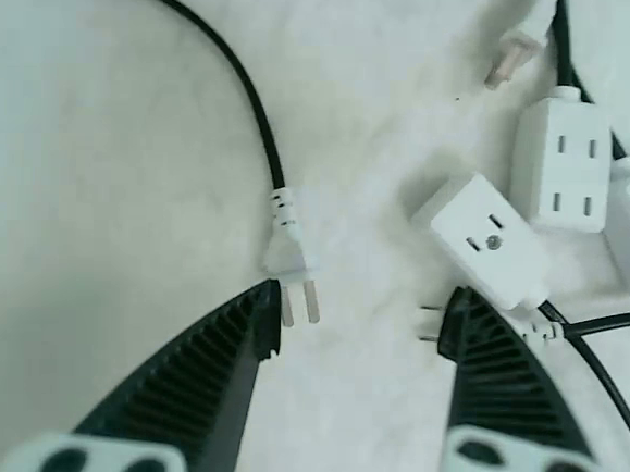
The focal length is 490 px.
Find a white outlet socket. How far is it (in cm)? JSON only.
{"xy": [484, 240], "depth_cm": 17.8}
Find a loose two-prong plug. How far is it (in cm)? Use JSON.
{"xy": [286, 261], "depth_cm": 19.4}
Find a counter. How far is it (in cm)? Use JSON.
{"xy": [85, 214], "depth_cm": 19.0}
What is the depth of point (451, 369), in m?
0.196
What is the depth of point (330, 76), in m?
0.195
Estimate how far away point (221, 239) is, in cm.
19.3
